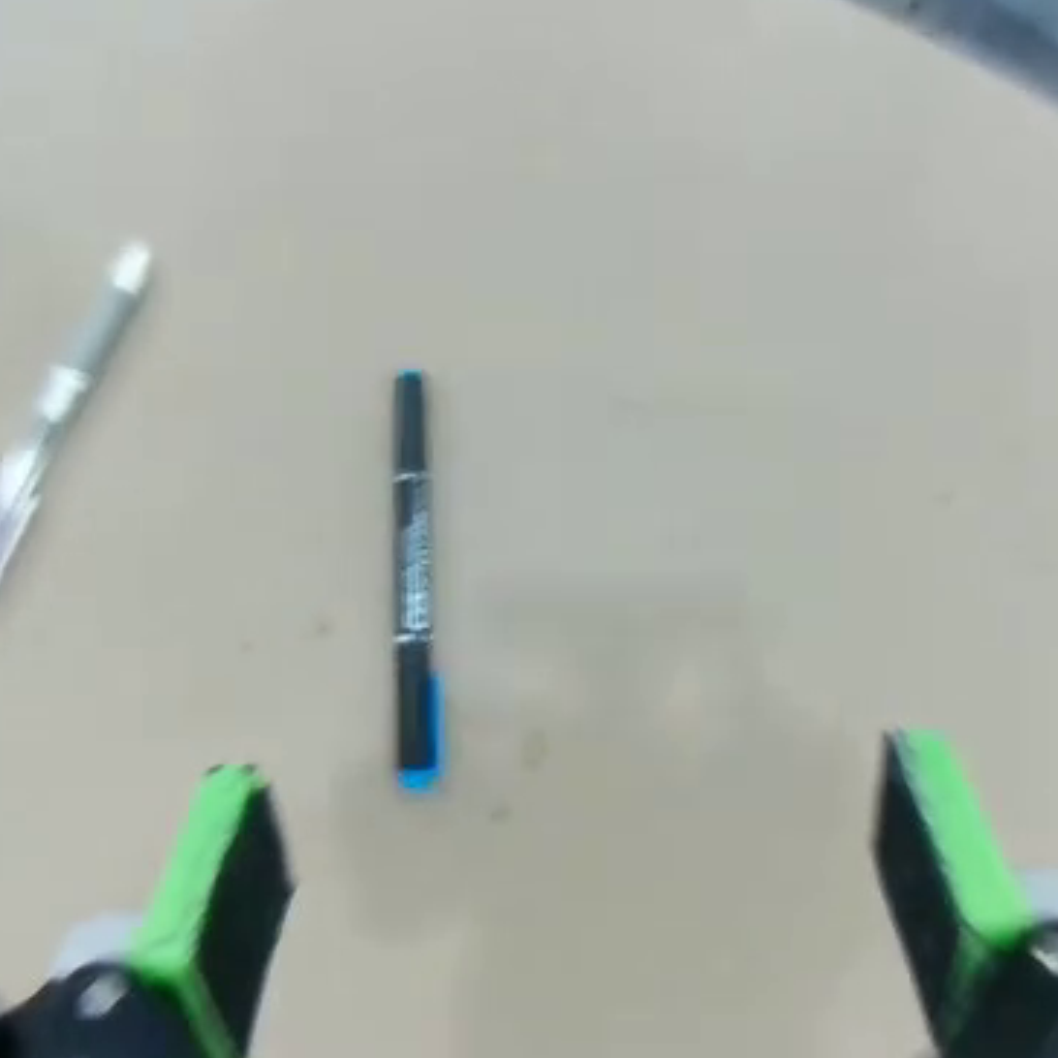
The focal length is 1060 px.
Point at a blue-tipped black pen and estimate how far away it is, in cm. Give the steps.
Position in the image: (417, 725)
Opposite edges: (409, 373), (419, 788)
Apparent span = sqrt((419 - 409)^2 + (788 - 373)^2) = 415 px
Physical span: about 13.1 cm
Distance = focal length * physical span / apparent span = 1060 * 13.1 / 415 = 33.5 cm
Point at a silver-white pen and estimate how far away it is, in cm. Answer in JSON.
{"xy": [15, 492], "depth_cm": 32.6}
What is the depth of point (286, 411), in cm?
33.9
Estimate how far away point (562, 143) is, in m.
0.357
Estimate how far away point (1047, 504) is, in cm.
35.1
